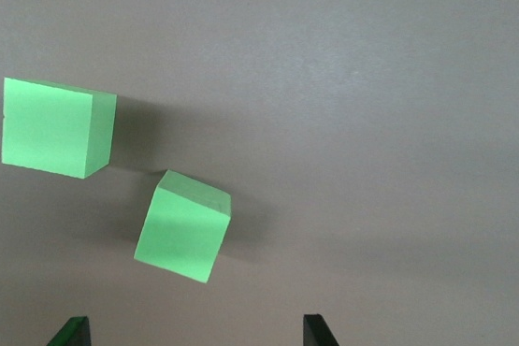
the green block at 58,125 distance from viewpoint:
25.0 cm.
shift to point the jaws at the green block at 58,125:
10.2 cm to the left, 9.3 cm up.
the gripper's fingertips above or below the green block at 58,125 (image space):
Below.
